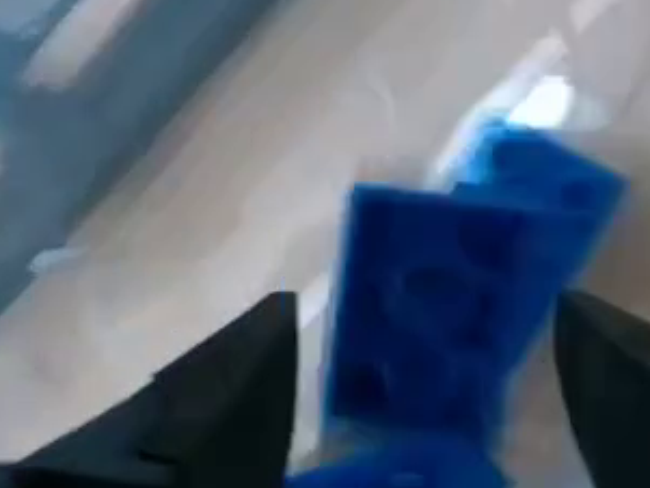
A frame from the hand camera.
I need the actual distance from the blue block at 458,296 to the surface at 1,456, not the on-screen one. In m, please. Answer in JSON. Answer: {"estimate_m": 0.173}
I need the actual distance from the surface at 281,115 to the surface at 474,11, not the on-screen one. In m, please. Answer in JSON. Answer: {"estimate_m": 0.056}
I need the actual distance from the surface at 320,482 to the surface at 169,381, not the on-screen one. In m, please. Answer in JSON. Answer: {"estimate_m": 0.046}
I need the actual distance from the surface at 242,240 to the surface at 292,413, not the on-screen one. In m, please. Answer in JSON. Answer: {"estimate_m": 0.096}
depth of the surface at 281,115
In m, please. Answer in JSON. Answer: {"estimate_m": 0.183}
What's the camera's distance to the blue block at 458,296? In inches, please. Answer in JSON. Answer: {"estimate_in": 4.3}
